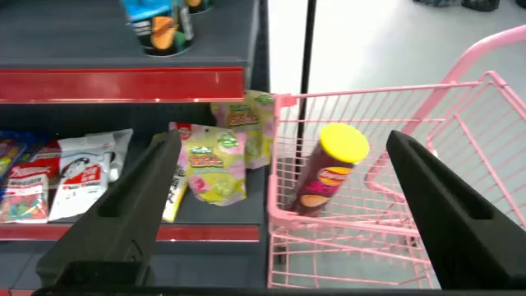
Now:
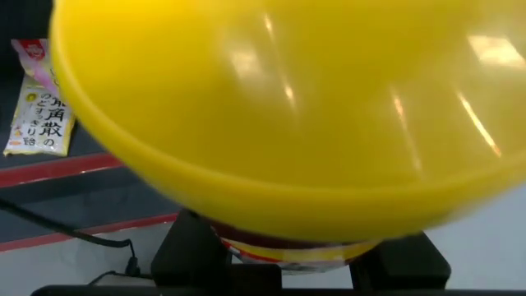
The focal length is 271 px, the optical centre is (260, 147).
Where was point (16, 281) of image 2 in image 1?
out of view
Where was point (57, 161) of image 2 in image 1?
[163, 226]
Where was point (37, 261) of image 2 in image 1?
out of view
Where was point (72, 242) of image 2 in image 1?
out of view
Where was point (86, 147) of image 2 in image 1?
[191, 217]
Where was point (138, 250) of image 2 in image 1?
out of view
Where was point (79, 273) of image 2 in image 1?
out of view
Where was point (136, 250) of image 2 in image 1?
out of view
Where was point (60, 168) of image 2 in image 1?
[162, 233]
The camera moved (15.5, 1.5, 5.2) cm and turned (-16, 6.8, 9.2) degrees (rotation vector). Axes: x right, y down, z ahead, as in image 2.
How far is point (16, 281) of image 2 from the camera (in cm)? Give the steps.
Same point in image 1: out of view, so can't triangulate
Depth ≈ 91.2 cm
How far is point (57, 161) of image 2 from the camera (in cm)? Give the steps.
Same point in image 1: (163, 226)
Lens distortion: small
With the camera's turn undone = (163, 226) rotated by (16, -6.8, -9.2) degrees = (139, 167)
Disparity in x = 139 − 57 = 82 px
Pixels from centre = 139 − 260 = -121 px
Depth = (focal length × move right − pixels from centre × move ahead) / disparity = (271 × 15.5 − (-121) × 5.2) / 82 = (4200.5 − (-629.2)) / 82 = 4829.7 / 82 = 58.9 cm
